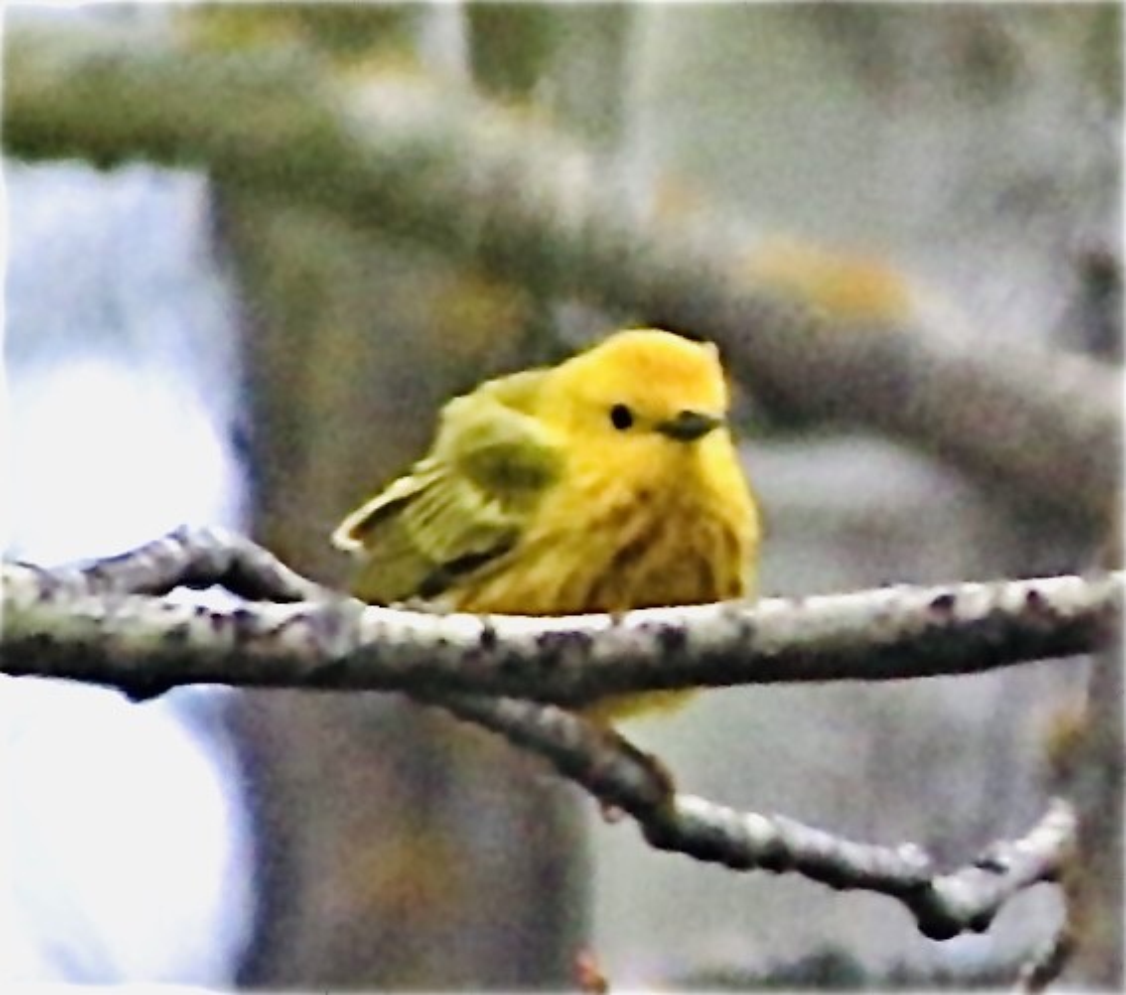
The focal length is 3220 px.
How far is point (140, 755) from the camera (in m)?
0.54
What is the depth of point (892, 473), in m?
0.56
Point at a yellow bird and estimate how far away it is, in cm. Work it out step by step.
Pixel: (570, 497)
Edges: (336, 545), (733, 453)
Apparent span = √((733 - 336)² + (545 - 453)²) = 408 px
Actual span ≈ 6.9 cm
Depth = focal length × actual span / apparent span = 3220 × 6.9 / 408 = 54.5 cm
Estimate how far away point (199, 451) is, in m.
0.55
